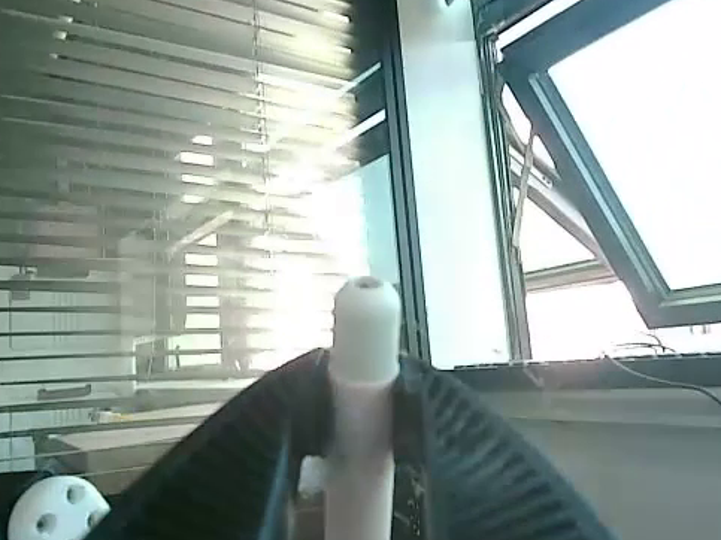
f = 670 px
Input: The point at (600,70) and the point at (645,439): which of them is farther from the lens?
Output: the point at (600,70)
Input: Distance, the point at (600,70) to the point at (645,439)?
Output: 22.9 in
Input: Work out how far the point at (566,381) is from the camera's viewpoint.
Output: 23.5 in
Input: What's the camera depth reading for the point at (441,233)?
Output: 35.9 in
